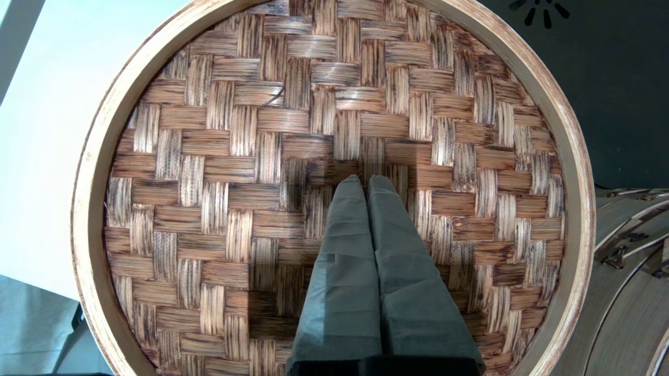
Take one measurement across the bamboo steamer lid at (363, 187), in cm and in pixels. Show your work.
True span ≈ 24.0 cm
Opposite edges: (76, 187), (591, 187)
Apparent span = 591 - 76 = 515 px
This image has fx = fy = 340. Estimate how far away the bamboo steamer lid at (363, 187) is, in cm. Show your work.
Depth = focal length × true span / apparent span = 340 × 24.0 / 515 = 15.8 cm
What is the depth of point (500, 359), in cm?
17.0
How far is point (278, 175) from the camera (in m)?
0.157
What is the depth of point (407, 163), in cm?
15.9
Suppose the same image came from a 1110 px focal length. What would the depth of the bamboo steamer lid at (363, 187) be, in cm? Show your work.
Depth = focal length × true span / apparent span = 1110 × 24.0 / 515 = 51.7 cm
